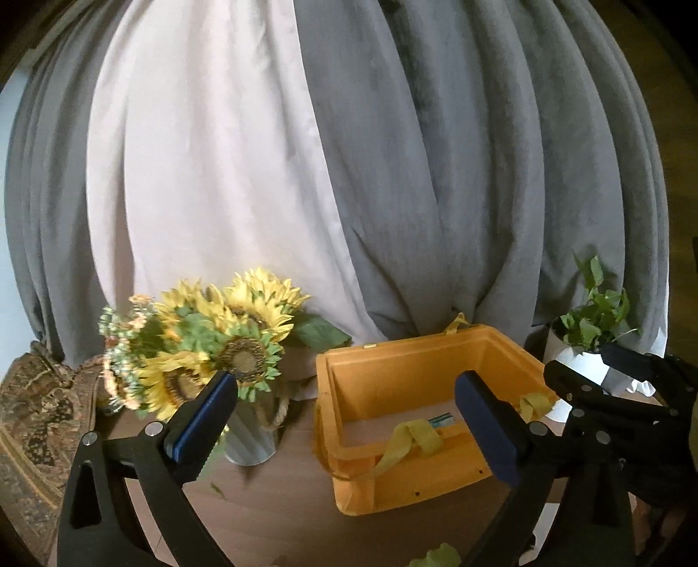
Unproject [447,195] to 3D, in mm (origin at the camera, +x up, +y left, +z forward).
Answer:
(143, -145, 345)

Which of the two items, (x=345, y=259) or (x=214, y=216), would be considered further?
(x=345, y=259)

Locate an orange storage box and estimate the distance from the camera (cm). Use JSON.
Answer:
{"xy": [391, 483], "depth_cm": 26.4}

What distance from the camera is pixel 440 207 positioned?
14.03 inches

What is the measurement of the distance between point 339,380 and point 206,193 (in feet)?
1.103

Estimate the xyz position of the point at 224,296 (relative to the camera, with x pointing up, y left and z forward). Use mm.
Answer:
(0, 142, 291)

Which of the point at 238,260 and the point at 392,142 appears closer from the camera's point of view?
the point at 392,142

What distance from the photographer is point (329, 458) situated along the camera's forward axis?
0.209m

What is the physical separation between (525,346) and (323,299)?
425 millimetres

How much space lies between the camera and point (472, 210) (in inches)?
14.27

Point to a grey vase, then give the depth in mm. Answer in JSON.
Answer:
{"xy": [251, 440], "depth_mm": 300}

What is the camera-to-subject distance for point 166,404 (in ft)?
0.640

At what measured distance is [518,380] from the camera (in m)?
0.306

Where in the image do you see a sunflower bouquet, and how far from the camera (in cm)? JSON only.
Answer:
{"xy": [210, 340], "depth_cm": 21.9}

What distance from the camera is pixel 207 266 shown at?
36.2cm

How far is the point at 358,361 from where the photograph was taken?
14.55 inches

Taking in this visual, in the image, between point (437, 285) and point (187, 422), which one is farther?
point (437, 285)

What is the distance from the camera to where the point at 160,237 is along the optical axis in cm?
33.1

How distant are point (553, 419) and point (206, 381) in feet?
1.703
